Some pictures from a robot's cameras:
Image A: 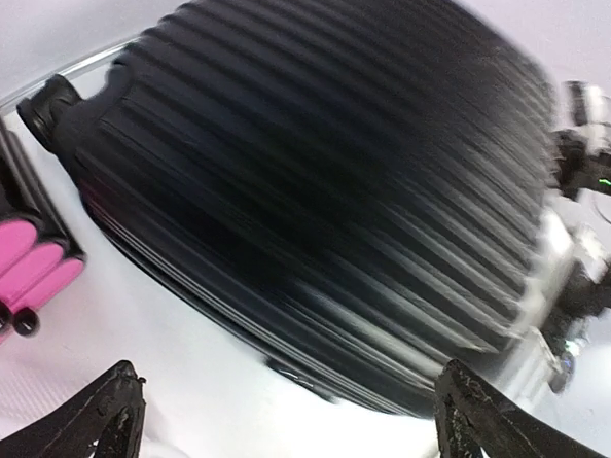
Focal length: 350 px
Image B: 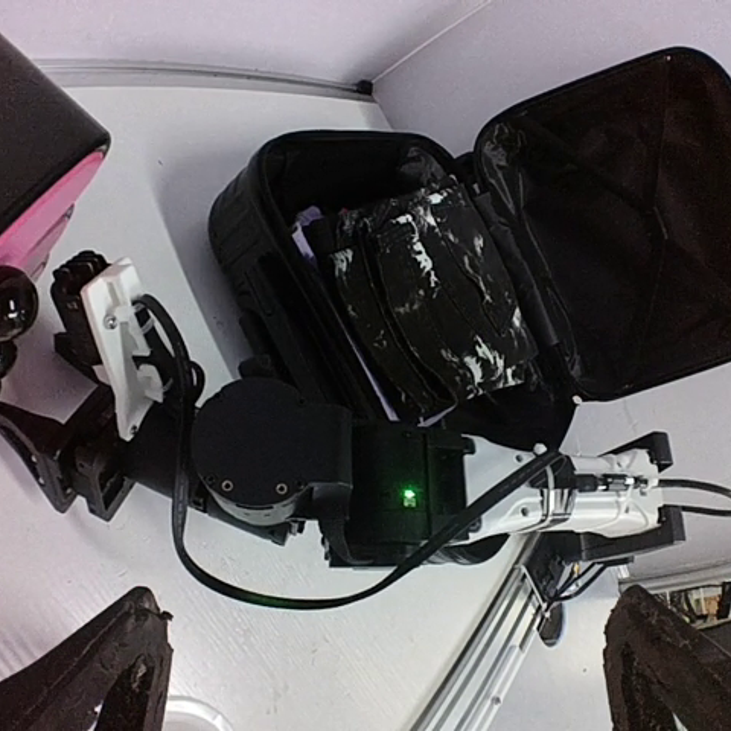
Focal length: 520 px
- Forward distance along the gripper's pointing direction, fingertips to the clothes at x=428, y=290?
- The clothes at x=428, y=290 are 40.8 cm ahead.
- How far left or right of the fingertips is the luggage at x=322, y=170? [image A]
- My estimate is 1.8 cm right.
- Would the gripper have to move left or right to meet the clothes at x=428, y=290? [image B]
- Should be right.
